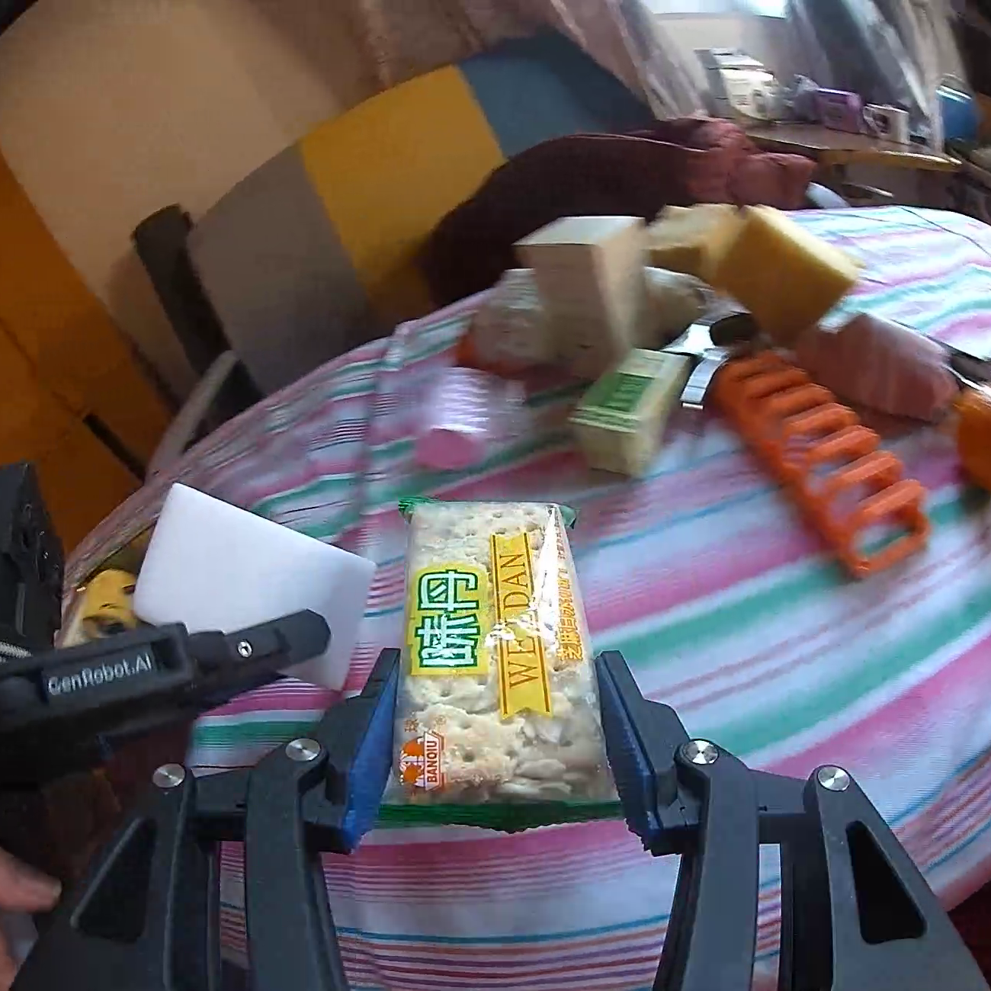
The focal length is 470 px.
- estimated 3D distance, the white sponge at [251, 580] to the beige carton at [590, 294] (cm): 21.7
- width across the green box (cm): 4.2
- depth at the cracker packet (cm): 11.1
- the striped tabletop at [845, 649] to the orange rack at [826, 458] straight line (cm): 9.1
